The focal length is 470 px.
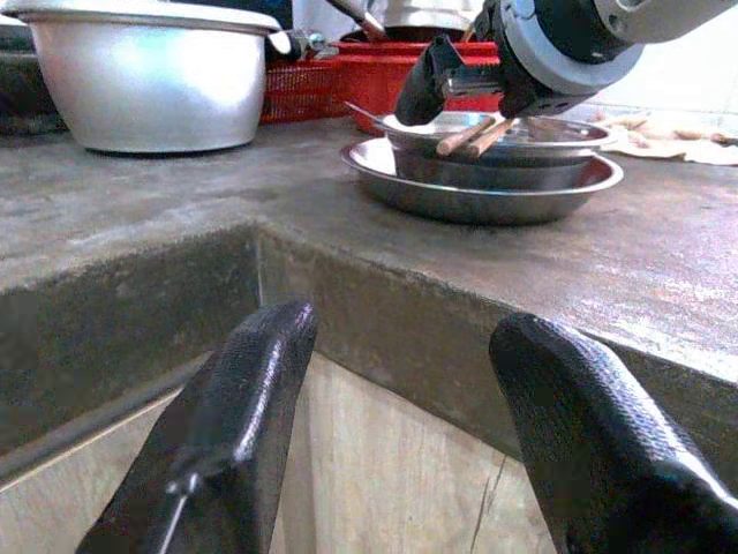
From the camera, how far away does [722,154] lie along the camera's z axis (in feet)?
1.623

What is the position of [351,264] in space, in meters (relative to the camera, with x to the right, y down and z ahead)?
(-0.013, -0.007, 0.245)

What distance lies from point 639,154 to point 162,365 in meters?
0.505

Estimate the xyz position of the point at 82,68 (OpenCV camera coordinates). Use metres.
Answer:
(-0.244, -0.175, 0.386)

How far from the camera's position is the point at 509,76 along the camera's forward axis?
0.839 ft

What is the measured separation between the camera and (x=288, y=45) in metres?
0.565

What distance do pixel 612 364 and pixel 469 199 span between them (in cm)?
18.9

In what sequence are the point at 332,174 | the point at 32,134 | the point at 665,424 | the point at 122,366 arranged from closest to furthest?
1. the point at 665,424
2. the point at 122,366
3. the point at 332,174
4. the point at 32,134

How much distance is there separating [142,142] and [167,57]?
80 millimetres

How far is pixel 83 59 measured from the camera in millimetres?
382

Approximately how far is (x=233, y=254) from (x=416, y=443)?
16.1 cm

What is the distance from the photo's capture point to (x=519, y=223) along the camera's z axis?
278mm

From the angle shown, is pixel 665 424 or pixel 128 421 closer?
pixel 665 424

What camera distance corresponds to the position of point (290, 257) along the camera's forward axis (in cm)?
27.4

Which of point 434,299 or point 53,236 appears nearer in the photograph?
point 434,299

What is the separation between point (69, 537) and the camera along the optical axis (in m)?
0.262

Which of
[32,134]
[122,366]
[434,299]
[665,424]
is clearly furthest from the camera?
[32,134]

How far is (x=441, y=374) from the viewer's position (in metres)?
0.233

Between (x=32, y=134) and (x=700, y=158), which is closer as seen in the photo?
(x=700, y=158)

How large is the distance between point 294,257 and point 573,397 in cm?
21.7

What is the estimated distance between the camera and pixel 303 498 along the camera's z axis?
42.2cm

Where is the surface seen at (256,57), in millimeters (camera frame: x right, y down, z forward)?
(-116, -217, 456)

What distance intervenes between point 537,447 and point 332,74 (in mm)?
709
